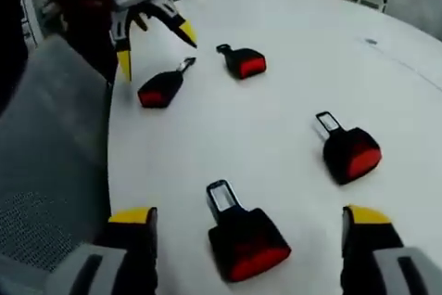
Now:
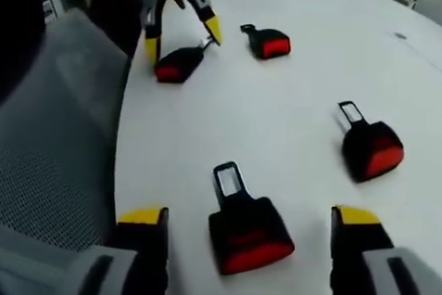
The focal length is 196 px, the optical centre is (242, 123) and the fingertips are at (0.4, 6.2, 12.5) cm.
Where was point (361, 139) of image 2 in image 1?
[340, 146]
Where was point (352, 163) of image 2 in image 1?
[333, 168]
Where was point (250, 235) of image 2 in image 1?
[249, 243]
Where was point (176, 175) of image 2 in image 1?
[170, 195]
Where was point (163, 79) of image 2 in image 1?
[147, 104]
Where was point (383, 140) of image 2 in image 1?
[360, 144]
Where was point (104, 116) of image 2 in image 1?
[90, 141]
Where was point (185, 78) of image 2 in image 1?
[168, 102]
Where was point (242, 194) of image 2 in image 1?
[236, 208]
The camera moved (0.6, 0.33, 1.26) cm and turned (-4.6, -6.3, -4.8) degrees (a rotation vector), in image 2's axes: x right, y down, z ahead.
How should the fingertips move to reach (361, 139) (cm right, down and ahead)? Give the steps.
Same point in image 1: (340, 146)
Lens distortion: too large to triangulate
Depth by eye ≈ 14.3 cm
Right of the camera ≈ 10.1 cm
Down from the camera ≈ 1.4 cm
Offset = (right, down, depth) - fingertips = (10.1, 1.4, 14.3) - (0.4, 6.2, 12.5) = (9.7, -4.8, 1.8) cm
Would closing now pinch that exact spot? no
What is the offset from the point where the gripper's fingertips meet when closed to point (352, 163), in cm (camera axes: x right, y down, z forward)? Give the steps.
Same point in image 1: (333, 168)
Lens distortion: too large to triangulate
Depth by eye ≈ 14.8 cm
Right of the camera ≈ 9.6 cm
Down from the camera ≈ 3.5 cm
Offset = (right, down, depth) - fingertips = (9.6, 3.5, 14.8) - (0.4, 6.2, 12.5) = (9.2, -2.7, 2.3) cm
Would closing now pinch that exact spot? no
